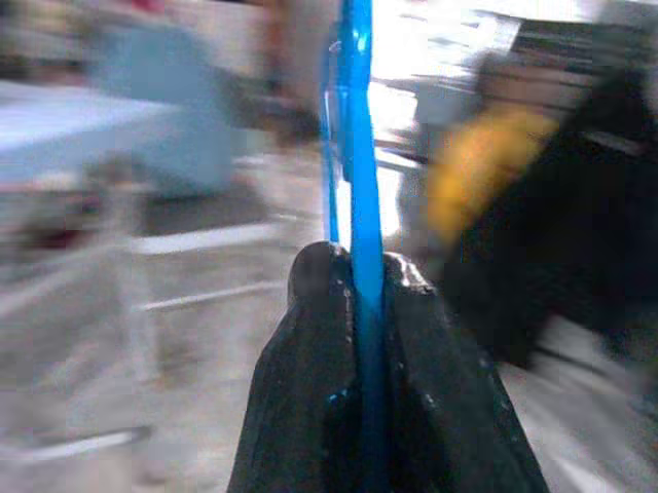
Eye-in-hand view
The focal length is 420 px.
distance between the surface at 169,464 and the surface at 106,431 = 170 mm
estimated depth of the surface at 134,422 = 947 mm
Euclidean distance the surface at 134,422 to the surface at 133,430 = 21 mm
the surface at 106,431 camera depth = 919 mm
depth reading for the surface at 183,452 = 901 mm
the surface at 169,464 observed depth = 875 mm
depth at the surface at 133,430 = 930 mm
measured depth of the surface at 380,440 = 68 mm
